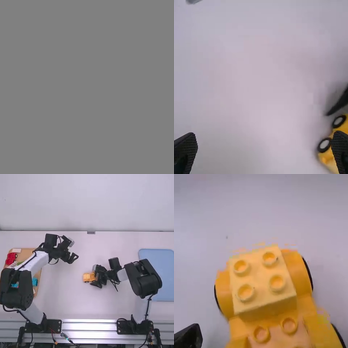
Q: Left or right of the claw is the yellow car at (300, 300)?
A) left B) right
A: B
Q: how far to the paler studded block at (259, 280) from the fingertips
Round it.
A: 3cm
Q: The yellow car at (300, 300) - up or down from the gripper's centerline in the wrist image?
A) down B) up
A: B
